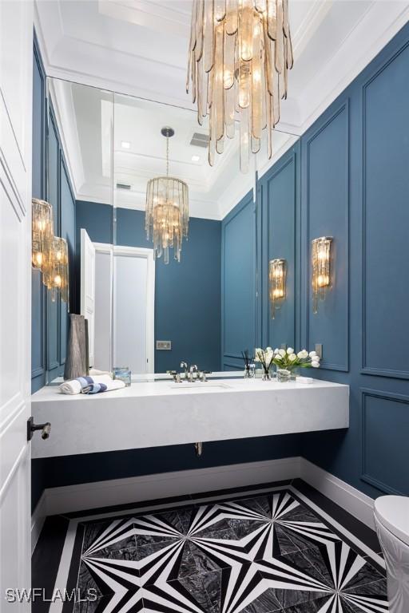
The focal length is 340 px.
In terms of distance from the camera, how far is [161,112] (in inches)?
94.3

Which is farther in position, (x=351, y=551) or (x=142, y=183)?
(x=142, y=183)

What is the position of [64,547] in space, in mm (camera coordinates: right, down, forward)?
(-749, 1286, 1829)

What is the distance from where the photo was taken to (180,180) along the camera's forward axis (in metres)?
2.45

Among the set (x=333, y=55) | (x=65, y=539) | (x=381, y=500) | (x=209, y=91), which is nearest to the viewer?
(x=381, y=500)

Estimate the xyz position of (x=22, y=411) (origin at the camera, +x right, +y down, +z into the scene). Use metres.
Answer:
(-0.51, 0.30, 0.97)

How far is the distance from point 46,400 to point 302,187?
2315mm

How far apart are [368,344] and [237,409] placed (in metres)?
0.87

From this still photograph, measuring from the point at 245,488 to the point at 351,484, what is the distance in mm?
754

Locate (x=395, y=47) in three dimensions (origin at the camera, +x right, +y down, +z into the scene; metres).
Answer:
(1.05, -1.42, 1.88)

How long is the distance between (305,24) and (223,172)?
0.98 meters

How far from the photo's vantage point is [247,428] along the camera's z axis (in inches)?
79.7

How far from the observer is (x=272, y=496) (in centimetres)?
242

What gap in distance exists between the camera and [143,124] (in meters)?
2.36

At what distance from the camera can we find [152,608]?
1442mm

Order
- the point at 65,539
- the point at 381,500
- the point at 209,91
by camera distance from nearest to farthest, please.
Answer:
the point at 381,500 < the point at 209,91 < the point at 65,539

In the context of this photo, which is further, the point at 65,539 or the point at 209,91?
the point at 65,539

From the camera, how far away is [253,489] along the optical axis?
8.25 ft

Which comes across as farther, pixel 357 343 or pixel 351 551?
pixel 357 343

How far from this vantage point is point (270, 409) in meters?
2.08

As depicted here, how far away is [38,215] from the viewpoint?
1.79 metres

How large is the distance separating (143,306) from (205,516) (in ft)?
4.62

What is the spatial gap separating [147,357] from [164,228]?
0.91 m
